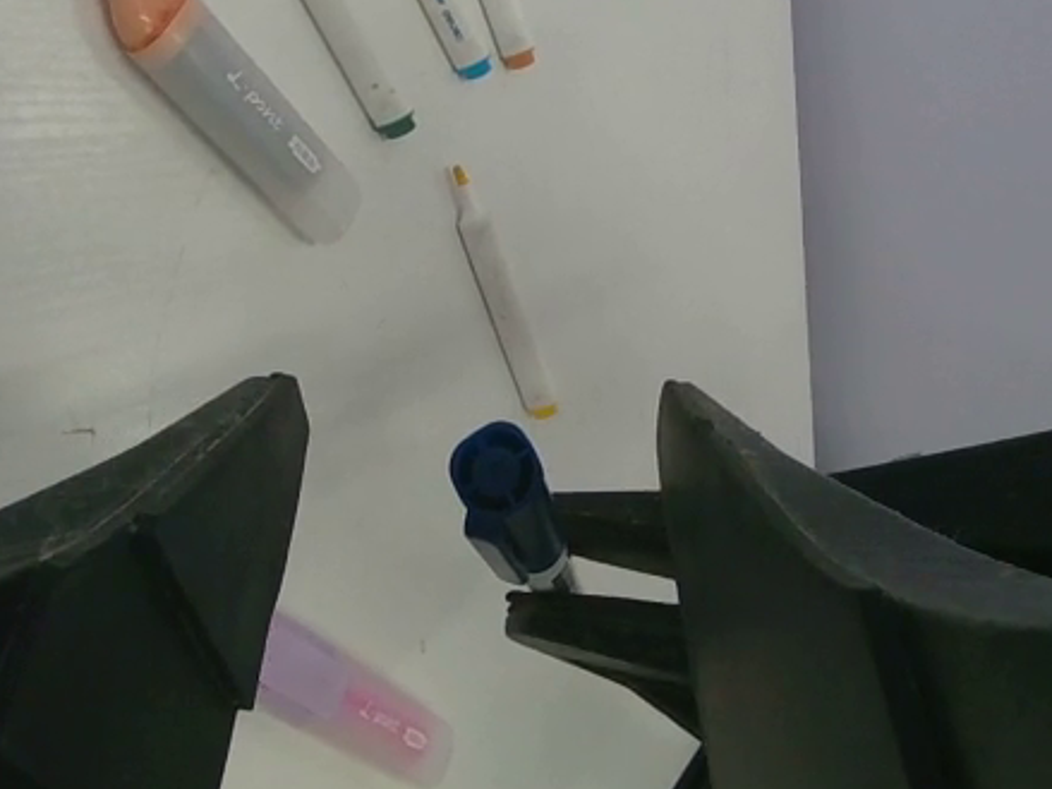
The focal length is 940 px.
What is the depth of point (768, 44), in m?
0.63
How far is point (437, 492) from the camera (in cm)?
33.1
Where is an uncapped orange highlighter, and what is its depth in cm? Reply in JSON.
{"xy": [221, 89], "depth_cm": 23.4}
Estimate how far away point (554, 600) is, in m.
0.17
